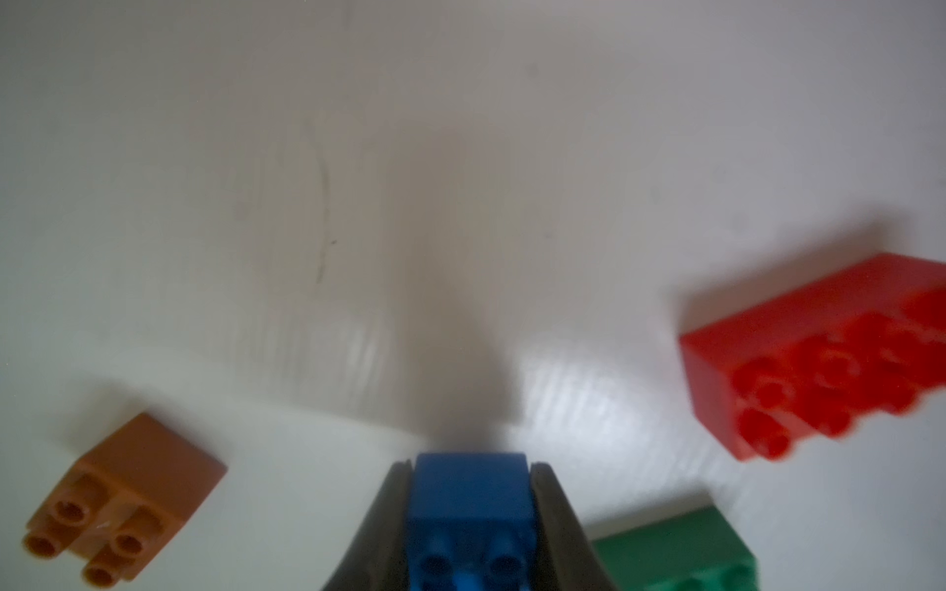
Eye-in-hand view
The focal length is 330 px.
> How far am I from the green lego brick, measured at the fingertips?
Around 3.4 inches
